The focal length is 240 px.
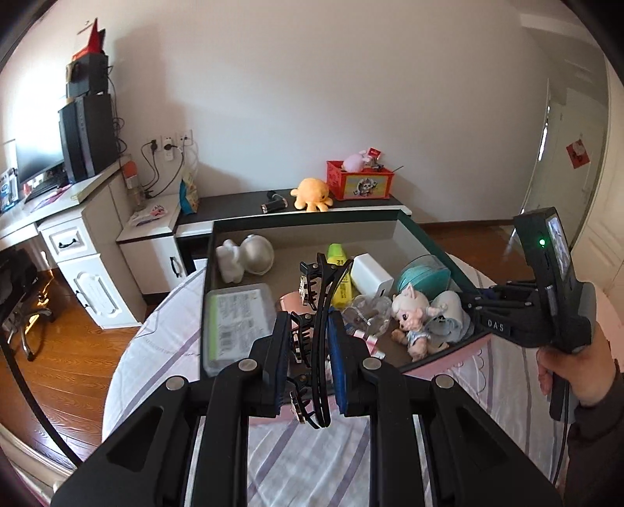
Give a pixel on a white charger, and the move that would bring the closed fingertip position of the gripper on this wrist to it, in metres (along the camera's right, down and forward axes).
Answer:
[370,277], offset (0.069, -0.013, 0.122)

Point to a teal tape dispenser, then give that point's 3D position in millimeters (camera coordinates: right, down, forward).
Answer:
[423, 275], at (129, 21, 242)

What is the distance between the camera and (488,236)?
6.297ft

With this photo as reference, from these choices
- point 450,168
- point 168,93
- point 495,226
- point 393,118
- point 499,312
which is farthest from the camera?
point 495,226

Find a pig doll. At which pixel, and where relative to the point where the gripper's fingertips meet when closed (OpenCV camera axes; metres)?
(413, 316), offset (0.102, 0.022, 0.076)

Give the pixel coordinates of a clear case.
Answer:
(238, 323)

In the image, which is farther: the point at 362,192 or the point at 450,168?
the point at 450,168

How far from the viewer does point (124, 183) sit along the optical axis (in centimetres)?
88.5

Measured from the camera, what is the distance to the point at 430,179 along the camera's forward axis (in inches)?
60.63

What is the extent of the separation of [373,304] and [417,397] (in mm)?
178

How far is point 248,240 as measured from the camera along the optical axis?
278 mm

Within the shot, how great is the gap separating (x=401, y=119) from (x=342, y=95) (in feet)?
1.373

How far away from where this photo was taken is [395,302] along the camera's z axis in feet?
0.747

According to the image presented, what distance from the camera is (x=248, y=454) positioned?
0.444 ft

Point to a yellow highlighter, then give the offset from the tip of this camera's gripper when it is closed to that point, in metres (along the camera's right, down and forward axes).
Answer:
[343, 294], offset (0.041, 0.007, 0.131)

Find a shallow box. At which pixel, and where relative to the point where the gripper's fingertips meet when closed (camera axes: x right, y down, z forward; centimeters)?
[308, 225], offset (0.3, -7.8, 19.9)

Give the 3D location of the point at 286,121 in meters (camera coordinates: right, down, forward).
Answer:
(-0.101, -0.692, 1.094)

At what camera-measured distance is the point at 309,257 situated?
0.331 metres

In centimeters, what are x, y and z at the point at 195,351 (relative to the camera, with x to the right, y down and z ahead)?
(-11.0, 9.4, 20.5)

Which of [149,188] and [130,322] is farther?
[149,188]

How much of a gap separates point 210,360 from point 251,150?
1.192 meters

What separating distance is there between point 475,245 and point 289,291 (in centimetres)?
212.5

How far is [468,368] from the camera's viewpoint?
19.6cm
